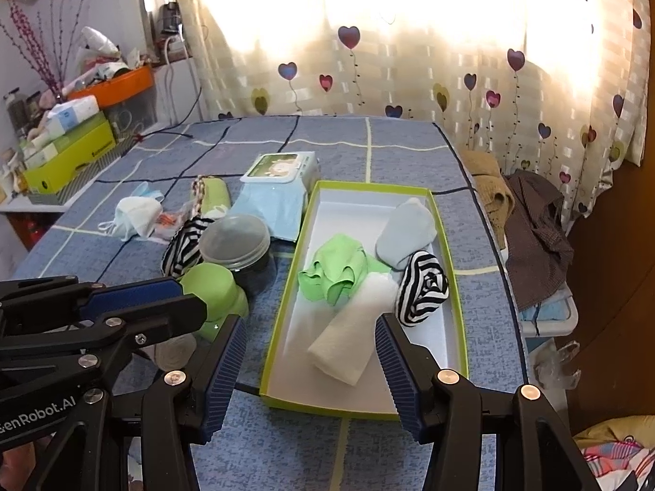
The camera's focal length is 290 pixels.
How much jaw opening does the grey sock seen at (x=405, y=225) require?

Measured across, the grey sock seen at (x=405, y=225) comes to 5.1 centimetres.

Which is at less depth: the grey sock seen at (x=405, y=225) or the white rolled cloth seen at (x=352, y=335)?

Out of the grey sock seen at (x=405, y=225) and the white rolled cloth seen at (x=352, y=335), closest to the camera is the white rolled cloth.

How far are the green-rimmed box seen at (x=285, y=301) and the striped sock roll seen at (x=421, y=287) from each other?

The distance separating the green-rimmed box seen at (x=285, y=301) and the striped sock roll seen at (x=421, y=287) is roughly 12.1 centimetres.

